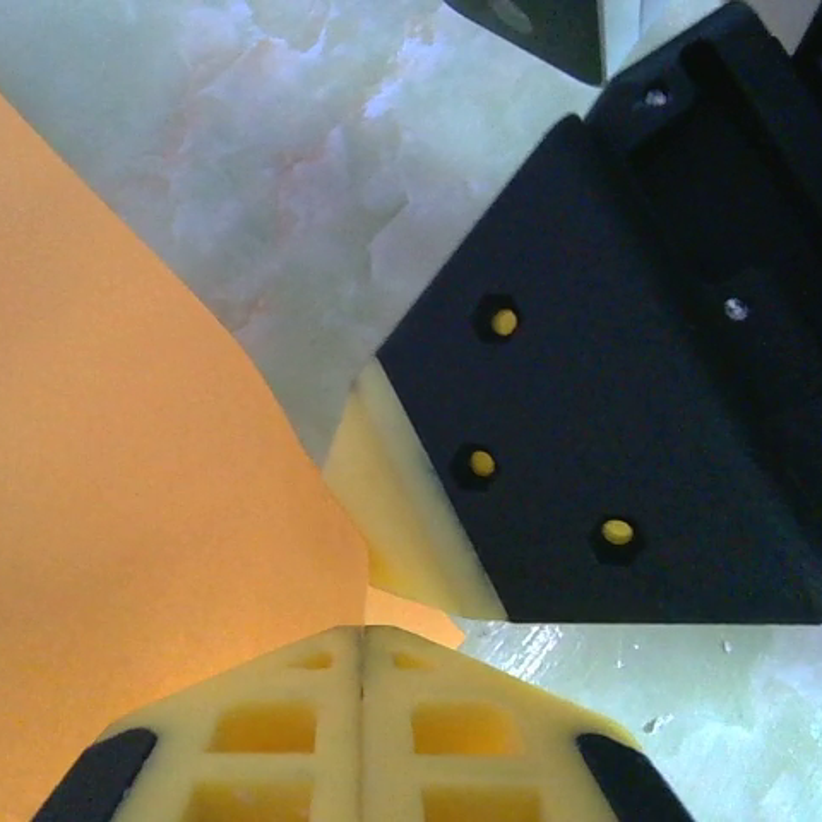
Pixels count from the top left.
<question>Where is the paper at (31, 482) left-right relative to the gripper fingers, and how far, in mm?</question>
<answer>left: 72 mm</answer>
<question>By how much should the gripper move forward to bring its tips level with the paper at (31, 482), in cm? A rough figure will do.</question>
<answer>approx. 5 cm</answer>
